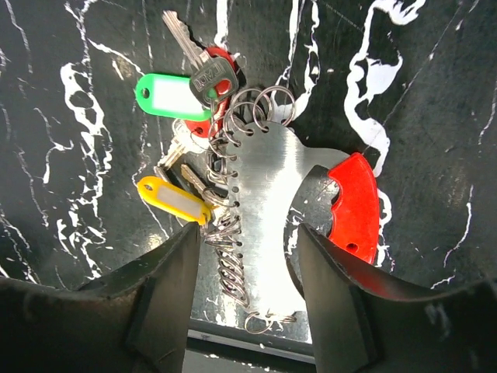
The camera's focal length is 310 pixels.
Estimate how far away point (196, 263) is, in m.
0.135
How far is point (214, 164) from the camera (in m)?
0.185
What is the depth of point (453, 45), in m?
0.132
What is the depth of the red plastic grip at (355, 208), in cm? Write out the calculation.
Physical size ≈ 2.5 cm
Edges: (331, 209), (378, 208)
Size in the image = √((378 − 331)² + (209 − 208)²) = 47 px
Depth = focal length × physical size / size in the image = 310 × 2.5 / 47 = 16.5 cm
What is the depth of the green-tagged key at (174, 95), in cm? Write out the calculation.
Physical size ≈ 2.2 cm
Edges: (171, 116), (177, 76)
Size in the image = √((177 − 171)² + (116 − 76)²) = 40 px
Depth = focal length × physical size / size in the image = 310 × 2.2 / 40 = 17.1 cm
